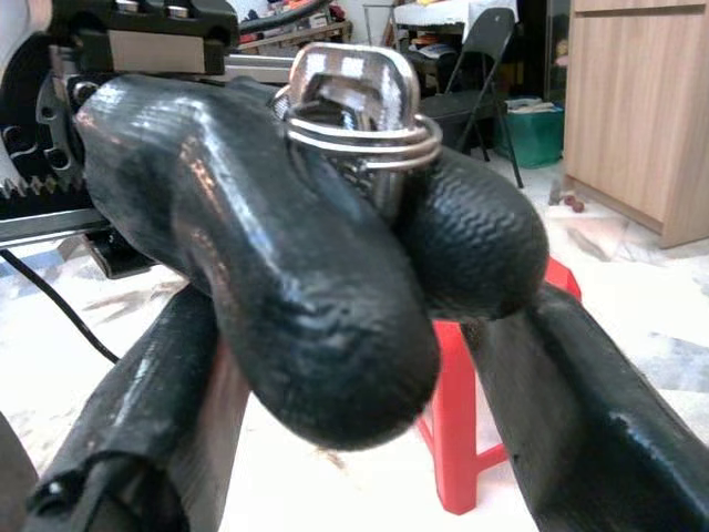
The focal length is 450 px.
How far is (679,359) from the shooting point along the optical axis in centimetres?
103.1

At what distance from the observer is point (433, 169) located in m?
0.06

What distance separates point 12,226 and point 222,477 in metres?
0.09

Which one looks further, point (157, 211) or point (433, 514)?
point (433, 514)

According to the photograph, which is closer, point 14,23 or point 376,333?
point 376,333

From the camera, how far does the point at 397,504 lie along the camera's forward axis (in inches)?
35.06

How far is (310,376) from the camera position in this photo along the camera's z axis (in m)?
0.05

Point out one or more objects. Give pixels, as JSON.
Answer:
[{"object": "ring", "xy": [361, 133]}]

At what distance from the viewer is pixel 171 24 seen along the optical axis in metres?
0.10

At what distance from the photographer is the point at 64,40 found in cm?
8.9

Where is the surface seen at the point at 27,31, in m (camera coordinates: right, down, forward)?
(-0.073, -0.050, 0.097)

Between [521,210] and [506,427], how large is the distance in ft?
0.13

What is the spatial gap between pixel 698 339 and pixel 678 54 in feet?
2.44

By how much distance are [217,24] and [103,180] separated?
5.1 centimetres

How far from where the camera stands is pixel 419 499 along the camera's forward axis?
0.89m

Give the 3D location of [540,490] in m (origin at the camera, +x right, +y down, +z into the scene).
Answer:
(0.029, 0.036, 0.068)

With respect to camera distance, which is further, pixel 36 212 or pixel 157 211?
pixel 36 212

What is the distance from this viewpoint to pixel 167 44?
0.320 feet
